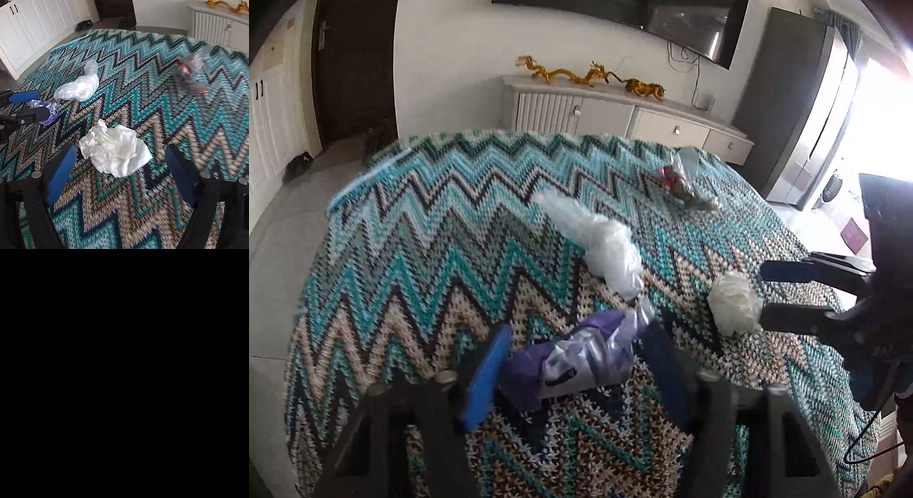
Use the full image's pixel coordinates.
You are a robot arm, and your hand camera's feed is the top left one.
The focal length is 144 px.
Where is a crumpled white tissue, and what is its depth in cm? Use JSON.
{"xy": [115, 151], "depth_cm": 13.4}
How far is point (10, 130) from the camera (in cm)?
12.8
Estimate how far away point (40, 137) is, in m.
0.192
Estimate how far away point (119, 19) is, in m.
1.960
